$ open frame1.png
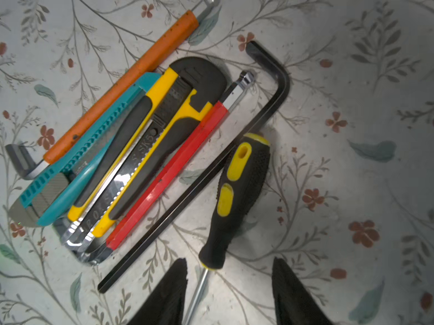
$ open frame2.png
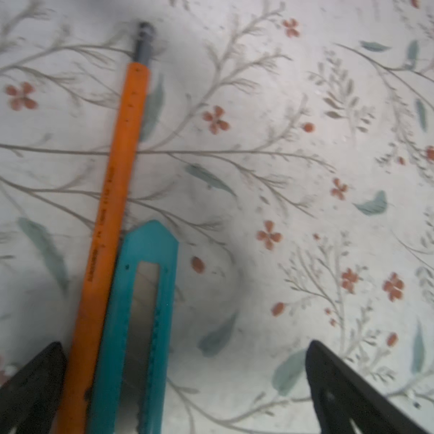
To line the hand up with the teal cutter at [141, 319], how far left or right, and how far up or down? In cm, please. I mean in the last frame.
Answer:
2 cm to the left, 0 cm up
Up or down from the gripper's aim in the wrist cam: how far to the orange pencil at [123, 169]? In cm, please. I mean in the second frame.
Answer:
6 cm up
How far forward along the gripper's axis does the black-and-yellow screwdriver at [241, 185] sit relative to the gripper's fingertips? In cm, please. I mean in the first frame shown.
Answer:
3 cm
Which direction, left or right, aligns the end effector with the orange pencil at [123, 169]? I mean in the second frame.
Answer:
left
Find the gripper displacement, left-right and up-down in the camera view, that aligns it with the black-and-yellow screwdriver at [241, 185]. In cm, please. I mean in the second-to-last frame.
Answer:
1 cm to the right, 3 cm up
